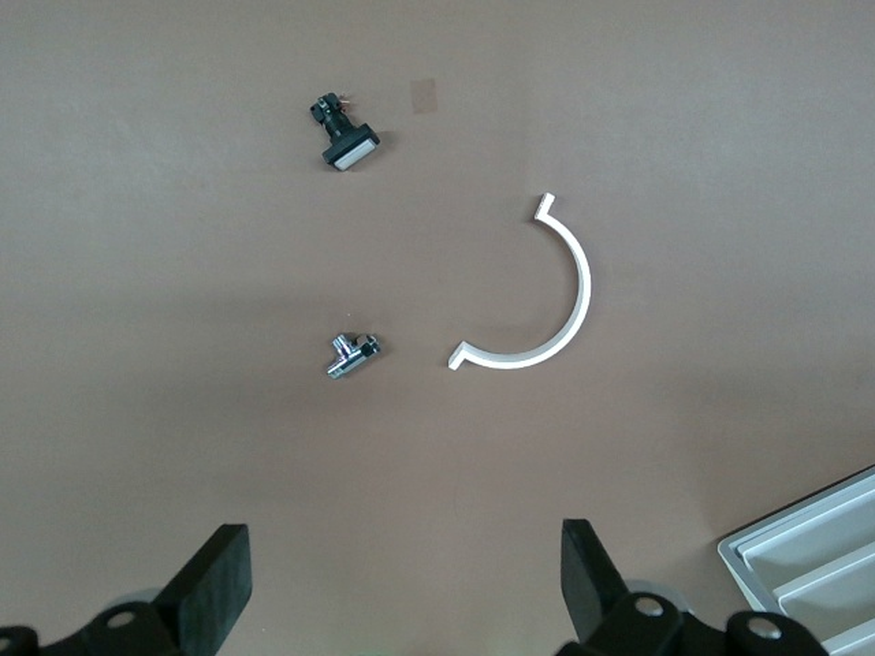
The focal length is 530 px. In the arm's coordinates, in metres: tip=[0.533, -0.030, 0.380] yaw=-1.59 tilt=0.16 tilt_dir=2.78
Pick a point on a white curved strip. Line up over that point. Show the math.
White curved strip: at (496, 361)
Going straight down, the gripper lands at: (452, 304)
Offset right in the image: about 0.045 m
Offset up in the image: about -0.056 m
Image right, in the arm's axes = (cos(yaw), sin(yaw)) = (cos(-1.59), sin(-1.59)) = (-0.019, -1.000)
Image up, in the arm's axes = (-sin(yaw), cos(yaw)) = (1.000, -0.019)
Move = offset right * image right + offset up * image up = 0.045 * (-0.019, -1.000) + (-0.056) * (1.000, -0.019) = (-0.057, -0.044) m
Goal = tip + move = (0.533, -0.030) + (-0.057, -0.044) = (0.476, -0.074) m
Length of the move = sqrt((-0.057)^2 + (-0.044)^2) = 0.072 m
Lined up before the move (within 0.02 m)? 0.072 >= 0.02, so no
